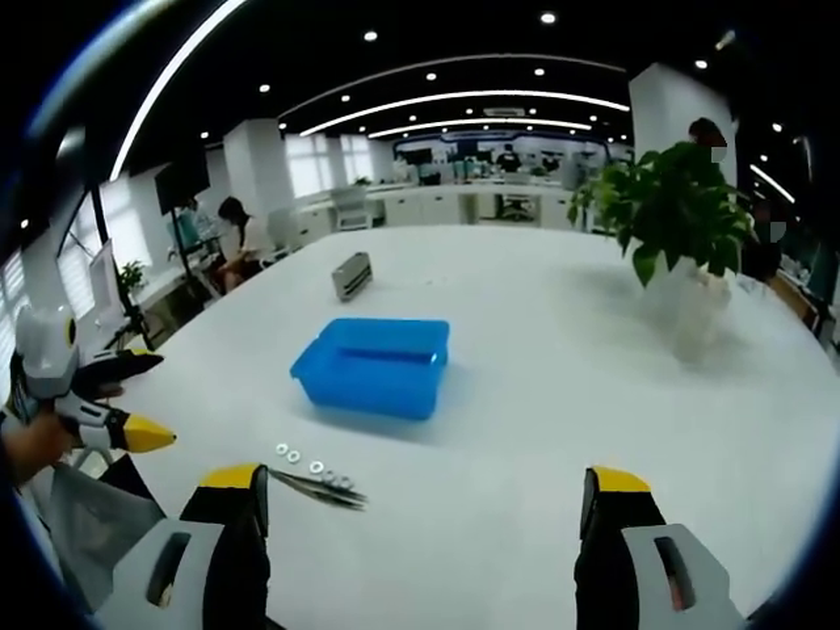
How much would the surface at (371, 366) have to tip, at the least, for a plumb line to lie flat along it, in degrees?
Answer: 89
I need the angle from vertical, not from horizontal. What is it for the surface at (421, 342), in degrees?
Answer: 9
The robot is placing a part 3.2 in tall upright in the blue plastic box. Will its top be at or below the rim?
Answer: No.
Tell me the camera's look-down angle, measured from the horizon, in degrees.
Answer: 30
